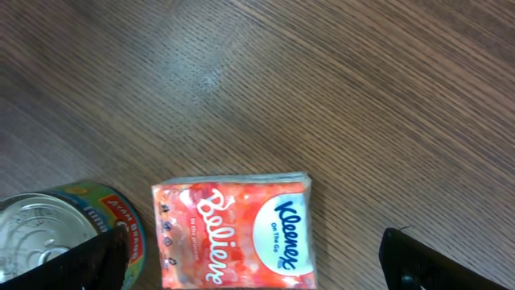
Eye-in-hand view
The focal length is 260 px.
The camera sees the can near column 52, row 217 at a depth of 4.8 inches.
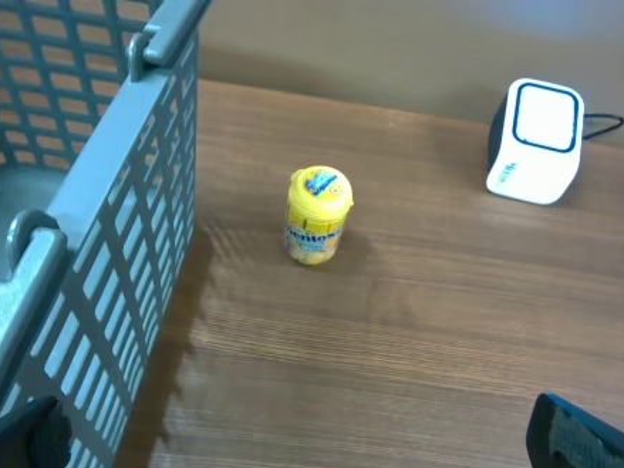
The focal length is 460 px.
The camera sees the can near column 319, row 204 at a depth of 15.7 inches.
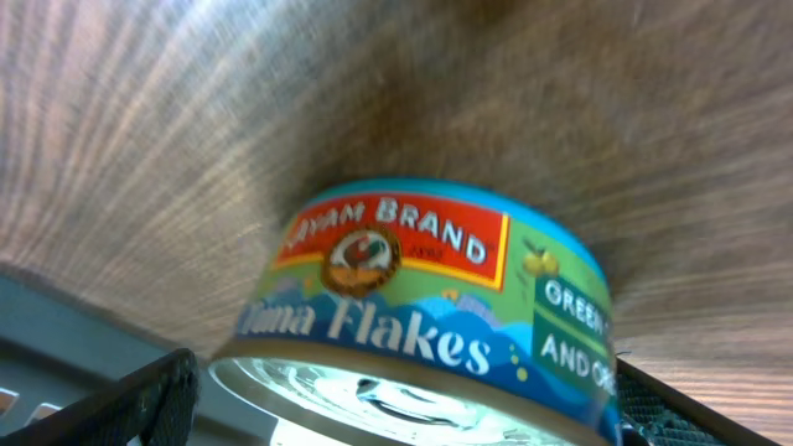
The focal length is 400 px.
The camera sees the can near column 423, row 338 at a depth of 2.1 inches.
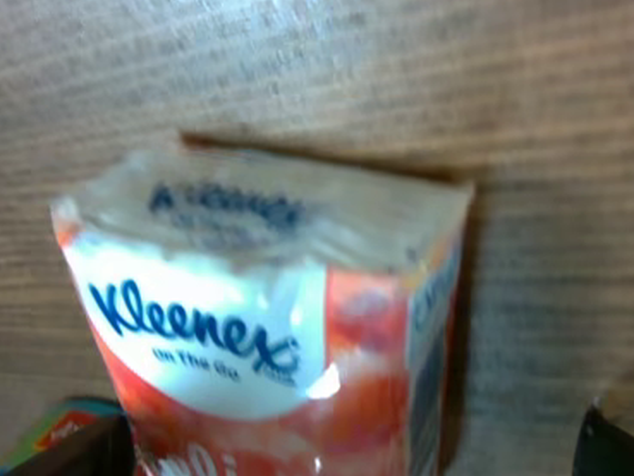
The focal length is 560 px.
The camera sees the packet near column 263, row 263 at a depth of 2.5 inches.
